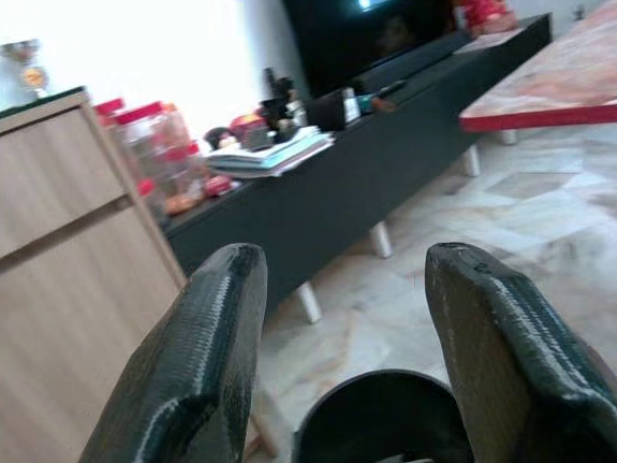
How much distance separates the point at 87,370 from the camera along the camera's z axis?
72.4cm

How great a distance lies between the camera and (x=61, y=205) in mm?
663

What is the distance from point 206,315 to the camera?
67mm

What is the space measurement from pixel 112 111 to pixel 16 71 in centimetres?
24.7

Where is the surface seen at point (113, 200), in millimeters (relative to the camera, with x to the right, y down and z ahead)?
(-318, -51, 715)

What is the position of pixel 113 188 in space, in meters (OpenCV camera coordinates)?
(-0.315, -0.069, 0.709)

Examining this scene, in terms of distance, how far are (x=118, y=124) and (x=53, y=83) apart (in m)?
0.296

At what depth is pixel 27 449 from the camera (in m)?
0.685

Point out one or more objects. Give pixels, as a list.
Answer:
- bin (381, 430)

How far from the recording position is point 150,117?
97.2 cm

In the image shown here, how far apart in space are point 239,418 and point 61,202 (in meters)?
0.696

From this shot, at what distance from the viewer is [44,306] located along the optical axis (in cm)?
67.0

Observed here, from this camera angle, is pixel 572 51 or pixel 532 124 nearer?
pixel 532 124

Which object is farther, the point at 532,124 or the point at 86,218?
the point at 86,218

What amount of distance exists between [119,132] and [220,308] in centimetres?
100.6

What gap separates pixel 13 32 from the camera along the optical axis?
103.0cm

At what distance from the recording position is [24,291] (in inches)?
25.59

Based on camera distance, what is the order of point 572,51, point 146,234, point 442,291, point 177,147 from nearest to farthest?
point 442,291 < point 572,51 < point 146,234 < point 177,147
